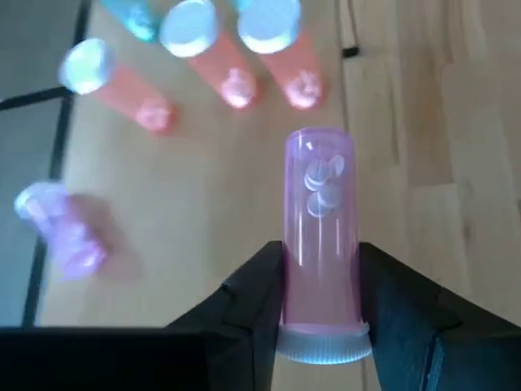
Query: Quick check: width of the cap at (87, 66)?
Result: 1.2 inches
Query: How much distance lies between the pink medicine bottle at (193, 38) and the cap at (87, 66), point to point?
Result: 2.3 inches
